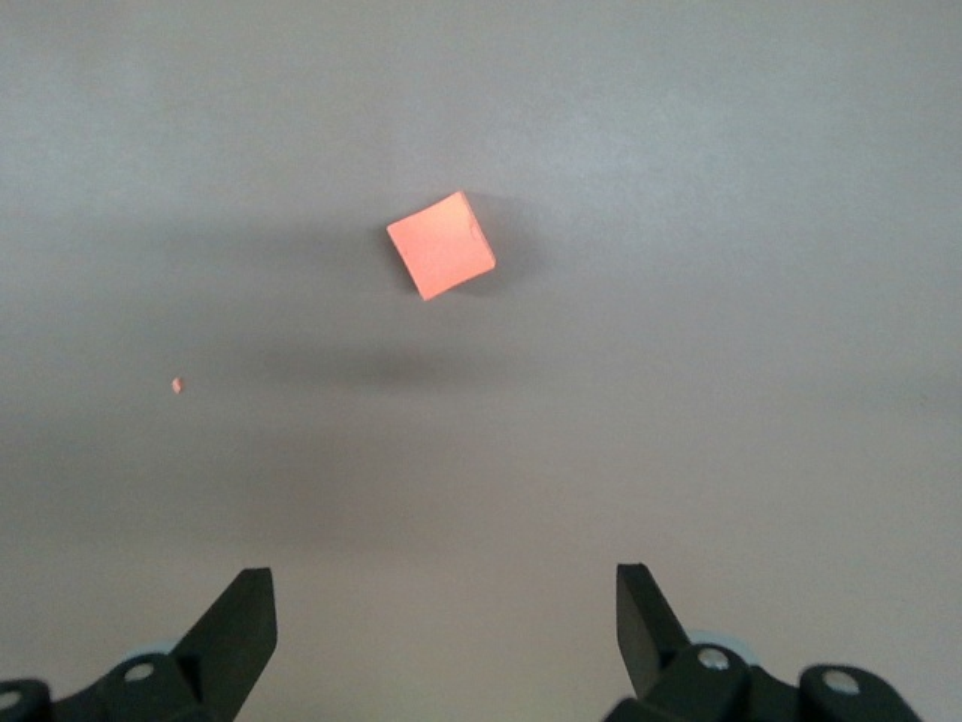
in camera coordinates (x forward, y right, z down), what is the position of the tiny orange crumb? use centimeters.
(54.1, -28.5, 2.1)
